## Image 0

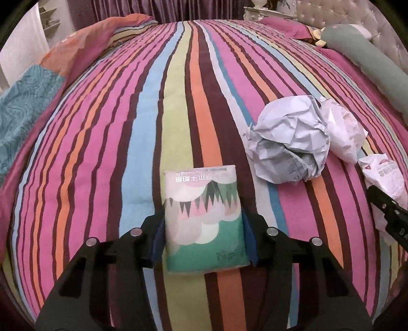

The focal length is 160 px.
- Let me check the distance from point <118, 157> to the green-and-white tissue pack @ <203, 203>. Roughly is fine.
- Around 4 in
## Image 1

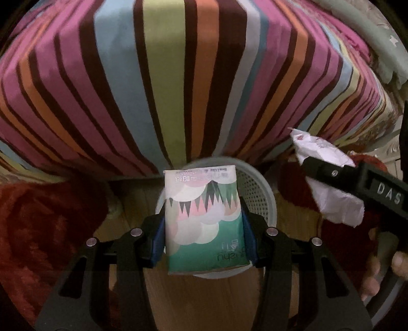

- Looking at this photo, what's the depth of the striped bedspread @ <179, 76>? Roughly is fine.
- Around 5 in
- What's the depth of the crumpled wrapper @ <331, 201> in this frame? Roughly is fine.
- Around 4 in
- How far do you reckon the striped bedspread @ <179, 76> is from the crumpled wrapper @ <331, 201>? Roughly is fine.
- Around 7 in
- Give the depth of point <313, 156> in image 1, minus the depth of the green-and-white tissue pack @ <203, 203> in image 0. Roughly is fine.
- 1 in
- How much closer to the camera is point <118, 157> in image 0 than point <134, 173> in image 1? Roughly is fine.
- 7 in
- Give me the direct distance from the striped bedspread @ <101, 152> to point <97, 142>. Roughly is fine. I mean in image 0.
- Around 1 in
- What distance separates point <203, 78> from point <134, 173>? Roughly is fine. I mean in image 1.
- Around 11 in
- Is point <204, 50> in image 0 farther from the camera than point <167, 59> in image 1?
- Yep
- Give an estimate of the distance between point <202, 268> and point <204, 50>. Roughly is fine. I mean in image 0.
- Around 16 in
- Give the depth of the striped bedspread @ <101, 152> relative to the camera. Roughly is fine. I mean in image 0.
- Around 6 in
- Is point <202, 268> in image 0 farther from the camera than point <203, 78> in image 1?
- Nope
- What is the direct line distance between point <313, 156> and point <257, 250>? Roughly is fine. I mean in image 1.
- Around 4 in
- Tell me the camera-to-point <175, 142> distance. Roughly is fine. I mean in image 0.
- Around 6 in
